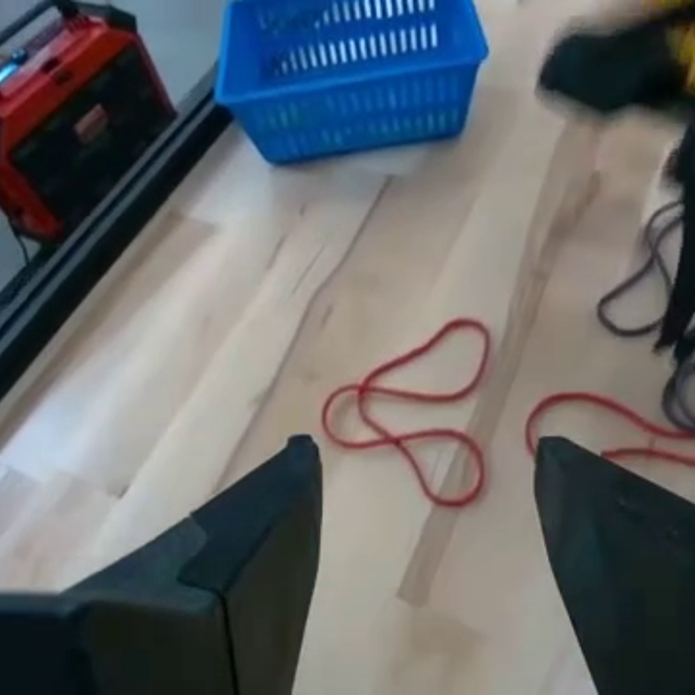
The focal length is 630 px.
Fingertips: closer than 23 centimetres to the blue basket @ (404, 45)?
no
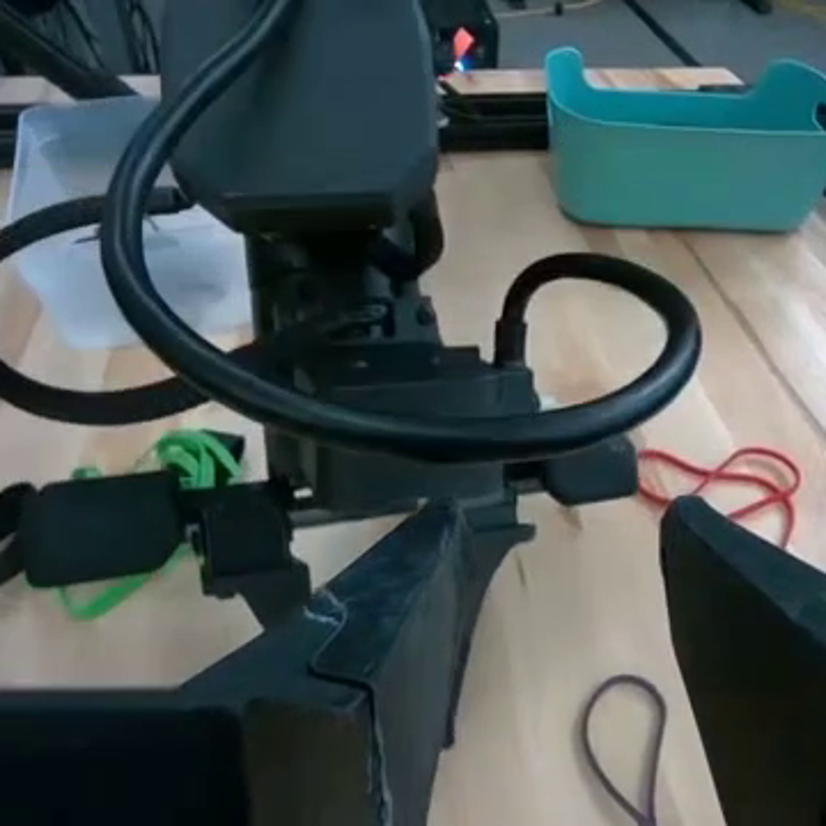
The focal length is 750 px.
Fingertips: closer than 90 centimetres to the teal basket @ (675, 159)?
yes
